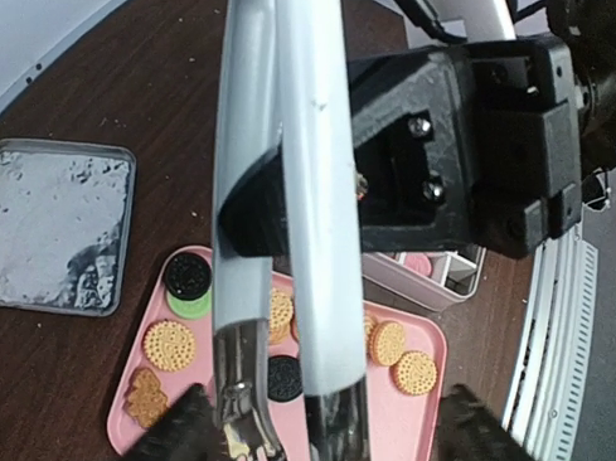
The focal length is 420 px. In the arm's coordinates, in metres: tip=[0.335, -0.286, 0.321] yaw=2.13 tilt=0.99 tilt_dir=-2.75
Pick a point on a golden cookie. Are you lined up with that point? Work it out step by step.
Golden cookie: pixel (168, 339)
Where the gripper would land if lowered straight down: (327, 408)
Offset right in the image ≈ -0.074 m
Offset up in the image ≈ 0.062 m
Image right, in the arm's axes = (cos(yaw), sin(yaw)) = (cos(2.13), sin(2.13)) = (-0.531, 0.848)
Image up, in the arm's axes = (-sin(yaw), cos(yaw)) = (-0.848, -0.531)
Move = offset right · image right + offset up · image up = -0.074 · (-0.531, 0.848) + 0.062 · (-0.848, -0.531) = (-0.013, -0.096) m
Goal = tip + move = (0.335, -0.286) + (-0.013, -0.096) = (0.322, -0.382) m
Distance to move = √((-0.013)² + (-0.096)²) = 0.097 m
Lined up (within 0.02 m)? 0.097 ≥ 0.02, so no
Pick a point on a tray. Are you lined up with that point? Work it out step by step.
Tray: pixel (48, 222)
Where the gripper would land if lowered straight down: (327, 408)
Offset right in the image ≈ -0.224 m
Offset up in the image ≈ 0.162 m
Image right, in the arm's axes = (cos(yaw), sin(yaw)) = (cos(2.13), sin(2.13)) = (-0.531, 0.848)
Image up, in the arm's axes = (-sin(yaw), cos(yaw)) = (-0.848, -0.531)
Move = offset right · image right + offset up · image up = -0.224 · (-0.531, 0.848) + 0.162 · (-0.848, -0.531) = (-0.018, -0.276) m
Goal = tip + move = (0.335, -0.286) + (-0.018, -0.276) = (0.317, -0.562) m
Distance to move = √((-0.018)² + (-0.276)²) = 0.277 m
Lined up (within 0.02 m)? 0.277 ≥ 0.02, so no
